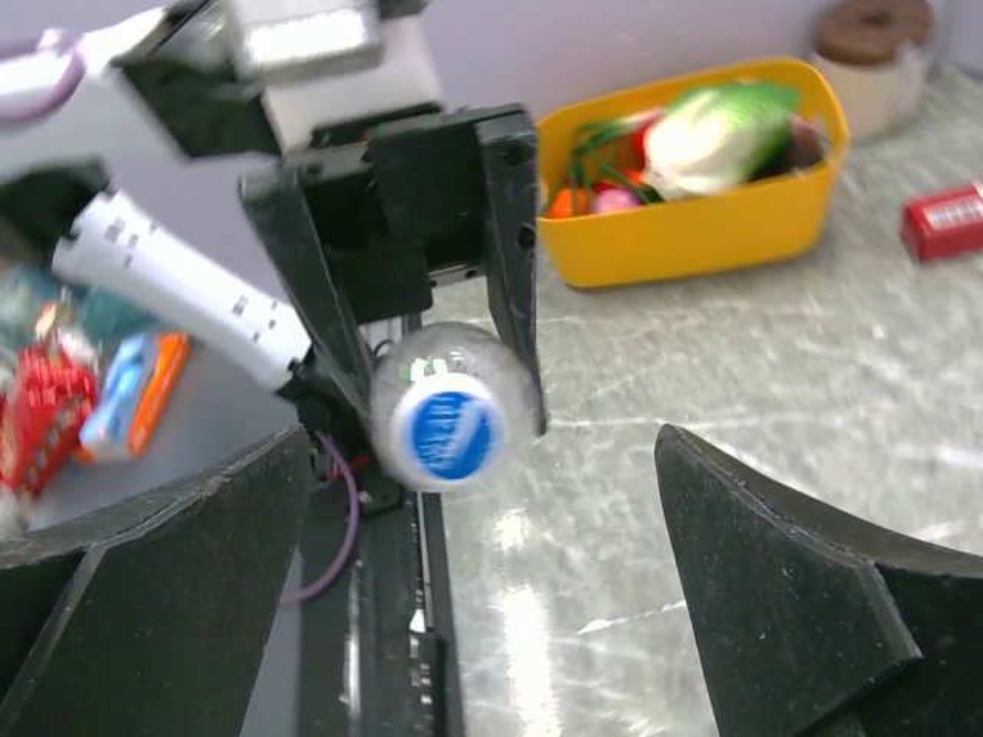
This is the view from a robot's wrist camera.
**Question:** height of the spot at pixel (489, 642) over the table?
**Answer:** 0.000 m

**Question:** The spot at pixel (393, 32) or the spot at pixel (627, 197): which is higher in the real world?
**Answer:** the spot at pixel (393, 32)

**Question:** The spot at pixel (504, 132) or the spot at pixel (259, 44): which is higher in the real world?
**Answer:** the spot at pixel (259, 44)

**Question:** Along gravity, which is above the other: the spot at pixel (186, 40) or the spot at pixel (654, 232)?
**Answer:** the spot at pixel (186, 40)

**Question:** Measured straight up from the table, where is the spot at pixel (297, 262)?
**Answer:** 0.373 m

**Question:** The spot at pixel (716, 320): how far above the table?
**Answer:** 0.000 m

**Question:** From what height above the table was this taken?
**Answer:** 0.495 m

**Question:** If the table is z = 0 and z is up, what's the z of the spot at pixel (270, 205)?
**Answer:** 0.395 m

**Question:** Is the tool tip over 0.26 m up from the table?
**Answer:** yes

